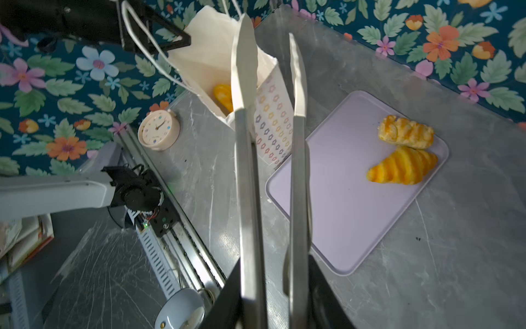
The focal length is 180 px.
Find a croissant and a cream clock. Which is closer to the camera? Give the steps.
Croissant: pixel (404, 168), depth ≈ 39.9 cm
Cream clock: pixel (159, 128), depth ≈ 60.0 cm
Comparison: 39.9 < 60.0
Answer: croissant
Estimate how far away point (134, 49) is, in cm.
26.8
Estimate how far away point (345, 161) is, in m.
0.470
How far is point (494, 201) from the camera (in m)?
0.387
